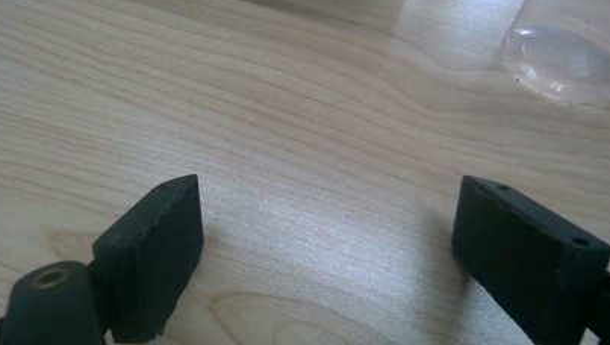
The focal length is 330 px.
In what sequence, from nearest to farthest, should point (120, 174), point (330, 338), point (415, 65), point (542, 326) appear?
point (542, 326), point (330, 338), point (120, 174), point (415, 65)

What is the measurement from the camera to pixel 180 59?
0.465 ft

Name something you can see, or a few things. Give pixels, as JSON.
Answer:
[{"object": "clear plastic cup", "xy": [562, 62]}]

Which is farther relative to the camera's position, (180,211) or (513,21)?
(513,21)

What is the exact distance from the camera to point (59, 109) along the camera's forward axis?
0.420 ft

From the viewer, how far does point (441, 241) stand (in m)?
0.104

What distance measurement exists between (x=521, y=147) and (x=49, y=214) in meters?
0.166

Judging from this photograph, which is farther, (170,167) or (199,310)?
(170,167)

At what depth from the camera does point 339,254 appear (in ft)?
0.332

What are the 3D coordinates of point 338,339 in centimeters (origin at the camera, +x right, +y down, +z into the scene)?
(0.9, 4.6, 9.0)

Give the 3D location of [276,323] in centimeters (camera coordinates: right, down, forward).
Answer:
(-0.8, 4.2, 9.2)

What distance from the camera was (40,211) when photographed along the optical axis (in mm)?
107

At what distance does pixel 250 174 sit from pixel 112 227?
0.182 ft

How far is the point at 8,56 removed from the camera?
5.60 inches

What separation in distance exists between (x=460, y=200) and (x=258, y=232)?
0.060m

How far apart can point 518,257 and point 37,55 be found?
192 mm

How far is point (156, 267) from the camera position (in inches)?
2.56

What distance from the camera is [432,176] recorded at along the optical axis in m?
0.115
